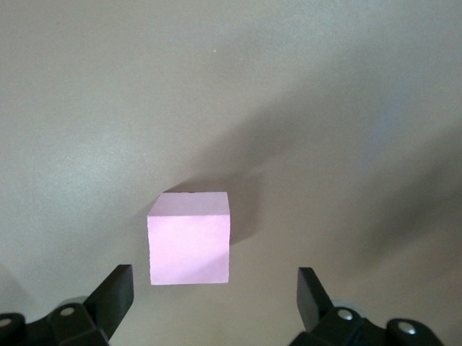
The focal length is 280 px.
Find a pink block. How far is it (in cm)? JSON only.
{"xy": [189, 238], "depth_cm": 21.6}
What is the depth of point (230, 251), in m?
0.286
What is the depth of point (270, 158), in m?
0.265
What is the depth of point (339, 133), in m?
0.264
